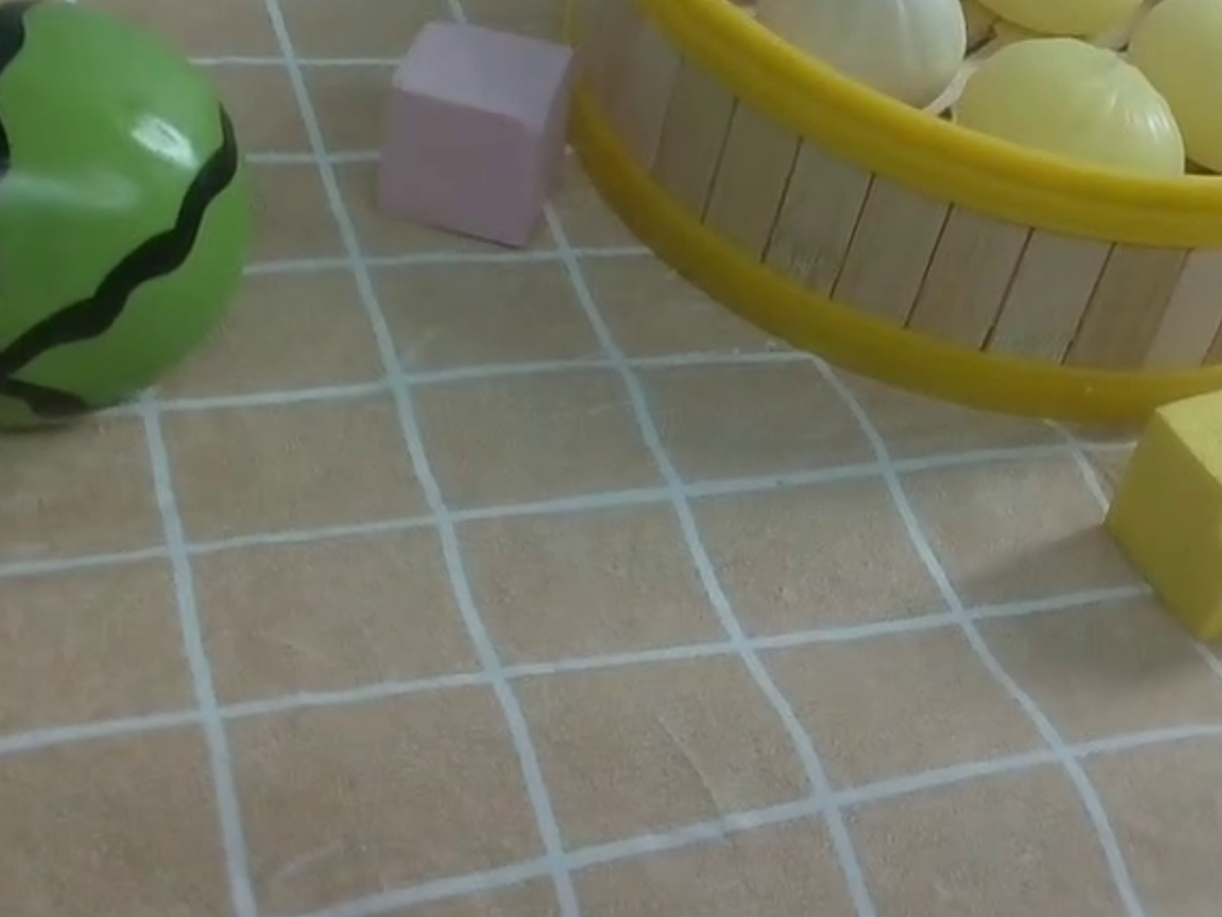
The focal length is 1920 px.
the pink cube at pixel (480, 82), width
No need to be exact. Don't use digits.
Thirty-nine millimetres
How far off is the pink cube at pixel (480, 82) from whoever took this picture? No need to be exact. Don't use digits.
Four hundred twenty-five millimetres
